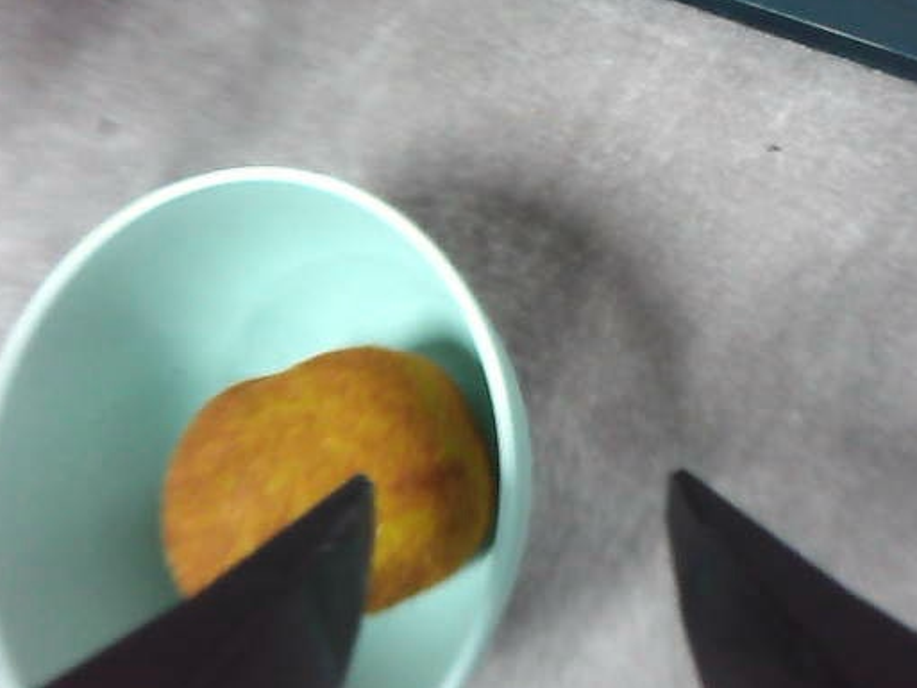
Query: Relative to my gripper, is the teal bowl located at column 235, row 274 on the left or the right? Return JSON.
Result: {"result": "left"}
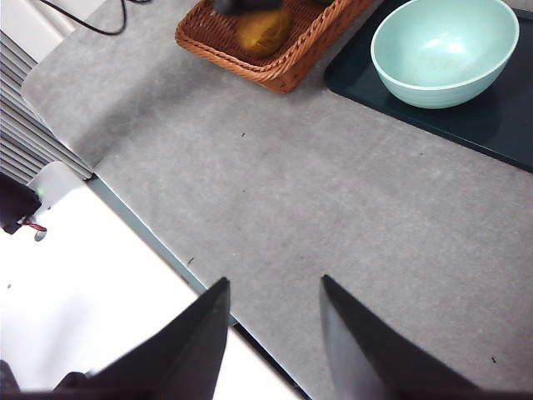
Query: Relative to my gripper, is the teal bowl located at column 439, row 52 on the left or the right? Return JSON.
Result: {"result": "right"}
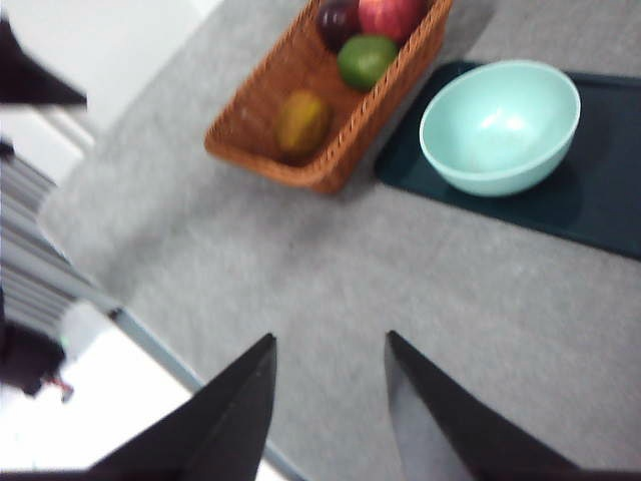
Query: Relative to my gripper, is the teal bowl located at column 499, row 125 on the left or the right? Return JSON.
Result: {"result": "right"}
